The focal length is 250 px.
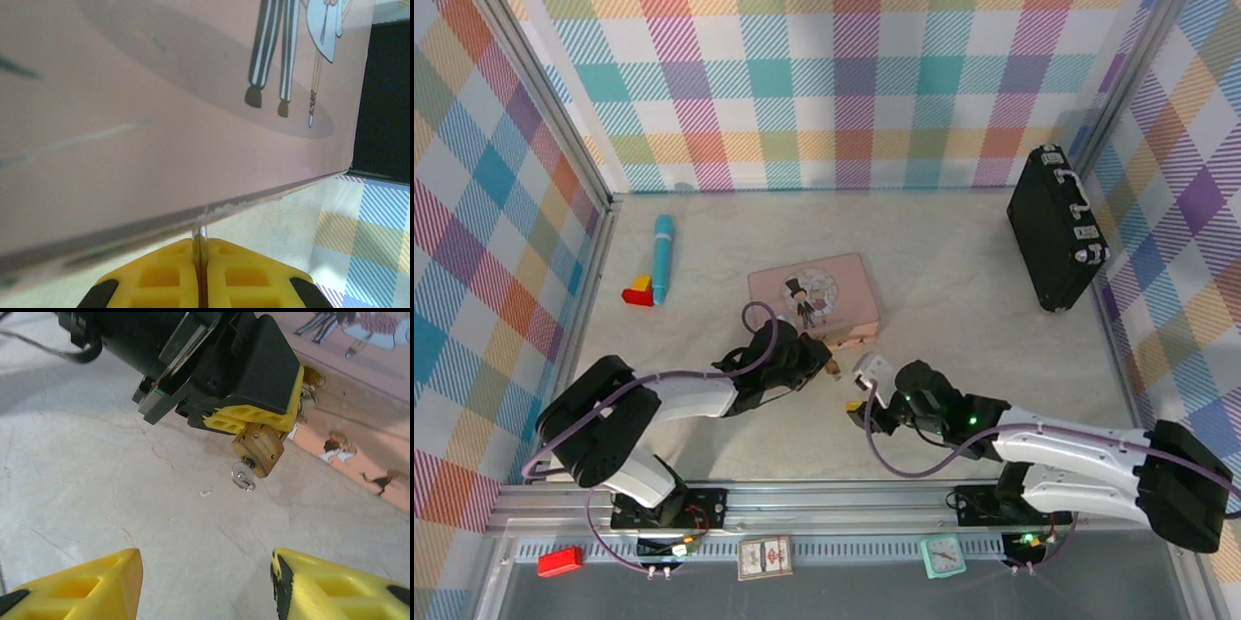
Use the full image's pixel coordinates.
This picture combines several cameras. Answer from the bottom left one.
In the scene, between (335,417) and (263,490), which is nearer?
(335,417)

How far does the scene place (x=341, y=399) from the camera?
0.17 metres

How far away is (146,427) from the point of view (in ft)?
0.83

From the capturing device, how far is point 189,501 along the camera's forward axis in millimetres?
212

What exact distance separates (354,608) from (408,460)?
0.16 m

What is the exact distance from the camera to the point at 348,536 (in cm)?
19.2

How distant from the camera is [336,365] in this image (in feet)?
0.55

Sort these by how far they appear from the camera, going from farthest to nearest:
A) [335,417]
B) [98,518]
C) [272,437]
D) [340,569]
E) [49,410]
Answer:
1. [49,410]
2. [98,518]
3. [335,417]
4. [272,437]
5. [340,569]

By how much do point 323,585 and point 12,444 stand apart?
11.47 inches

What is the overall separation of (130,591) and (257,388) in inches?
4.16

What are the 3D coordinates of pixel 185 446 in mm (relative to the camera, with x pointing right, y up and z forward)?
(-15, 19, 239)

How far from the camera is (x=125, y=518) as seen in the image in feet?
0.68

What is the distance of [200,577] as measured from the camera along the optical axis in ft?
0.60

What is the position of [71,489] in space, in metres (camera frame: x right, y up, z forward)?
(-0.116, -0.020, 0.222)

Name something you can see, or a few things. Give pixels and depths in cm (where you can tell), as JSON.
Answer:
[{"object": "padlock", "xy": [258, 448], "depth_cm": 15.3}, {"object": "table", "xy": [96, 471], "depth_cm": 23.0}, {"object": "key", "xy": [244, 476]}]

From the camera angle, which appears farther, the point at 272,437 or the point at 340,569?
the point at 272,437

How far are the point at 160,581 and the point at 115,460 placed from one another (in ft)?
0.38

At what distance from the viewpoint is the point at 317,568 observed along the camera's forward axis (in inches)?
2.90
